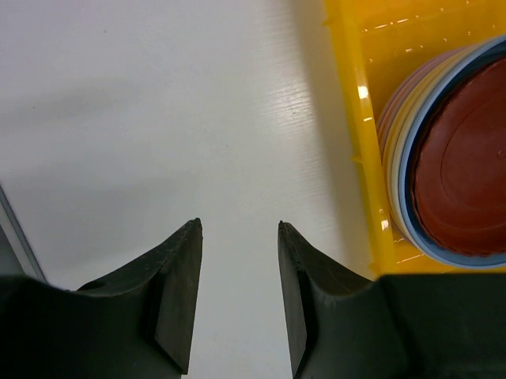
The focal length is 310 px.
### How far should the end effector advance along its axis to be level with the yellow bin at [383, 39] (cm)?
21.1

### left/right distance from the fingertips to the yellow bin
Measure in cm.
right 12.8

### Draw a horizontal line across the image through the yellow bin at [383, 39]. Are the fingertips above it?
no

